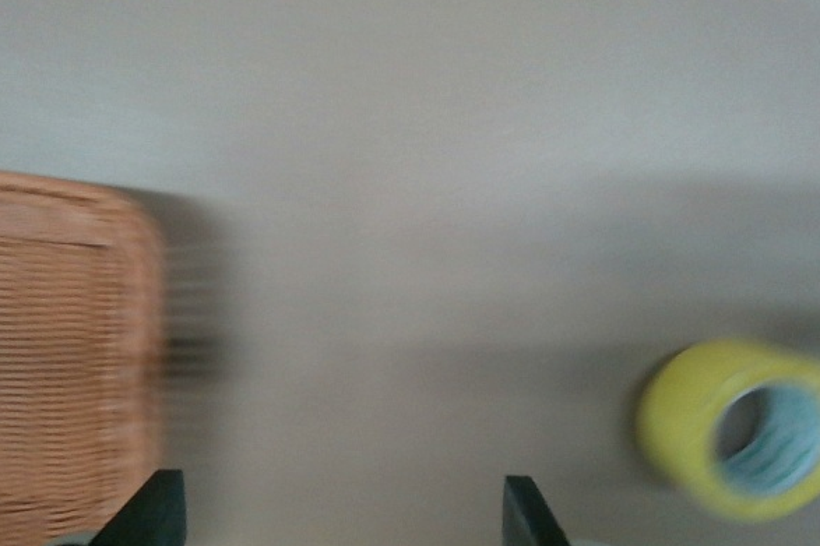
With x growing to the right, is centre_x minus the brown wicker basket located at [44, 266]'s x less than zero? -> No.
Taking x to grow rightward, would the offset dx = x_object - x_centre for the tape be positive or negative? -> Positive.
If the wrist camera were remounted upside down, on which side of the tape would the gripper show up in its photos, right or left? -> Right.
